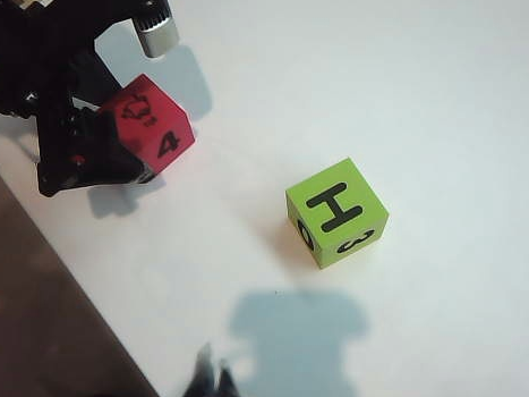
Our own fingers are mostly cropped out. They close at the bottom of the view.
1. In the direction the gripper is pointing, how far off is the drawing @ (136, 107), in metres? A rough figure will do. Return JSON.
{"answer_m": 0.30}
2. Would a move to the left bring the gripper in line with the drawing @ (136, 107)? Return JSON.
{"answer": true}
